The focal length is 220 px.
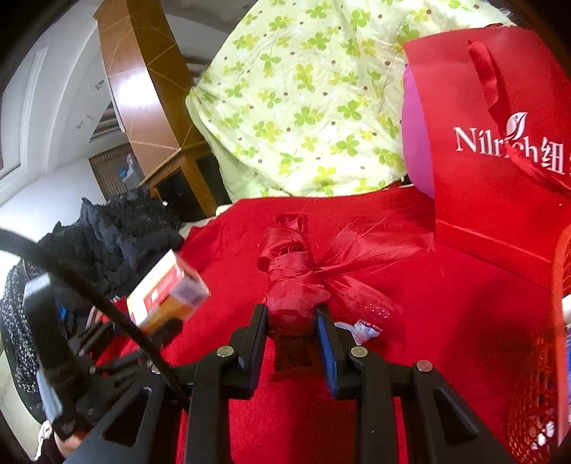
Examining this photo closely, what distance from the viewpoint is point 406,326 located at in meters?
0.233

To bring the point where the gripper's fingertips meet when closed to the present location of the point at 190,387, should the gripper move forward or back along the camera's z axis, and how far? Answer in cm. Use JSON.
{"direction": "back", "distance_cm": 6.7}

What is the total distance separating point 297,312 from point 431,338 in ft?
0.655

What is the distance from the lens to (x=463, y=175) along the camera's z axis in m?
0.220

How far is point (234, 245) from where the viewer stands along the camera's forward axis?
2.183ft

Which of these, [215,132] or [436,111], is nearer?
[436,111]

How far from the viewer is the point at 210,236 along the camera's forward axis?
2.309 feet

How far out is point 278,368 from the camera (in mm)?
104

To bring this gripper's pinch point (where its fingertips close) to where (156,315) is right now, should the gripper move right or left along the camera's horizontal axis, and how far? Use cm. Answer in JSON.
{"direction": "left", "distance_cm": 12.3}

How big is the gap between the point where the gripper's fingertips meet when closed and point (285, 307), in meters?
0.018

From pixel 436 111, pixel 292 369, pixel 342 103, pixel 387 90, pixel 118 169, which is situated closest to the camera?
pixel 292 369

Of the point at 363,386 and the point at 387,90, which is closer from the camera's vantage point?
the point at 363,386

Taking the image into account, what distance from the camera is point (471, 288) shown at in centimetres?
22.0

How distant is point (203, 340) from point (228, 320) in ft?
0.207

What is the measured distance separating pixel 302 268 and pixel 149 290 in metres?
0.155

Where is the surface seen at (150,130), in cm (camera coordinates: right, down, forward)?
(-74.2, -64.7, 86.9)

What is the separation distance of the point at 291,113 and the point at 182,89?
71.3 cm

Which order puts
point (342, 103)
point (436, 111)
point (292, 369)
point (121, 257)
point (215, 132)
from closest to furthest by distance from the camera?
point (292, 369)
point (436, 111)
point (121, 257)
point (342, 103)
point (215, 132)

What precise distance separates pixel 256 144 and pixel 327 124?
0.329 m

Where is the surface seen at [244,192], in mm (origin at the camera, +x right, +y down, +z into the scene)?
(-236, -309, 1110)

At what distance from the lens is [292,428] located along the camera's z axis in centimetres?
17.9

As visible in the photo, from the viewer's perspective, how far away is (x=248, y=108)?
0.865 meters

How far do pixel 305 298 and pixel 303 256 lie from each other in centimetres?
2.9

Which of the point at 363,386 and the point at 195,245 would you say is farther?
the point at 195,245

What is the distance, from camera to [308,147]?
0.859m

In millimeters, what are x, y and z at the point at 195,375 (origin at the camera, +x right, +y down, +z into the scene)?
(-35, 46, 66)

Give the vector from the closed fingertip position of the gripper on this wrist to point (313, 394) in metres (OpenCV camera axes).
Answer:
(0.026, 0.123, 0.077)
